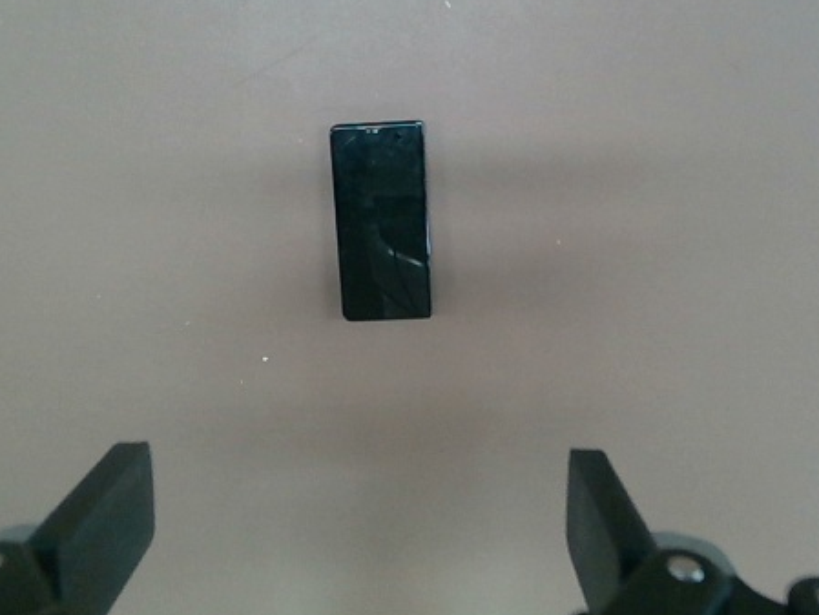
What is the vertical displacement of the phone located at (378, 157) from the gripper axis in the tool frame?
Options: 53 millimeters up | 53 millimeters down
53 millimeters up
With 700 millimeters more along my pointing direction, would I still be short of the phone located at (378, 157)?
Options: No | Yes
No
